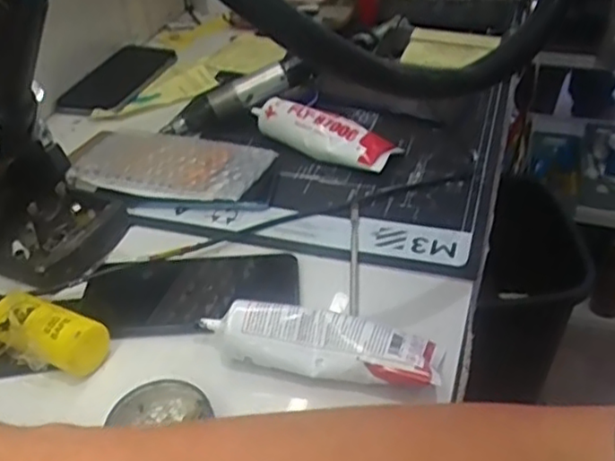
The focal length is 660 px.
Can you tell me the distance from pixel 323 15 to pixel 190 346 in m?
0.670

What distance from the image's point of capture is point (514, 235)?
3.620 ft

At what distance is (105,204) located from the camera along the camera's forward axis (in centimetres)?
55.7

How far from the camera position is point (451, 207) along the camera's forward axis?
0.568 m

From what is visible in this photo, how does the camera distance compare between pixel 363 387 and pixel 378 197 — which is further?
pixel 378 197

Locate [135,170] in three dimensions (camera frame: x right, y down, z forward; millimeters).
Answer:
(-157, -54, 601)

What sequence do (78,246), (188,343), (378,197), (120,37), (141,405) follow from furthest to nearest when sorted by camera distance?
(120,37)
(378,197)
(78,246)
(188,343)
(141,405)

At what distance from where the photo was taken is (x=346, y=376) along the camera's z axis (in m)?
0.410

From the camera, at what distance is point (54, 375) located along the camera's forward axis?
439mm

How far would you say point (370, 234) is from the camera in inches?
21.38

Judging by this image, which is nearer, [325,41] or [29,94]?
[325,41]

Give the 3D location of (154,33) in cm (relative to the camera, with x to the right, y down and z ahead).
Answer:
(-21.9, -28.2, 94.5)

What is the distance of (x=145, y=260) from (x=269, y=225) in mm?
112

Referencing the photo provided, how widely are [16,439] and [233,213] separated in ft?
0.965

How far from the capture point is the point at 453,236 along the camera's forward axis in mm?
533

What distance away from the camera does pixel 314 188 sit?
0.607 metres

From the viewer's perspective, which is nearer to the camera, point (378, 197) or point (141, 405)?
point (141, 405)

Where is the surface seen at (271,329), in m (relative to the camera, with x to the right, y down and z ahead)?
(-0.023, 0.063, 0.421)

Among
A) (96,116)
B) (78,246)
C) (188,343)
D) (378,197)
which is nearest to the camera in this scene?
(188,343)

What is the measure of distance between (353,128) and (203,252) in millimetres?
209

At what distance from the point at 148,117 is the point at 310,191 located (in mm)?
237

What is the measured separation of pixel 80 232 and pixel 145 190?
0.074 metres

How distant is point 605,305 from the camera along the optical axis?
57.42 inches
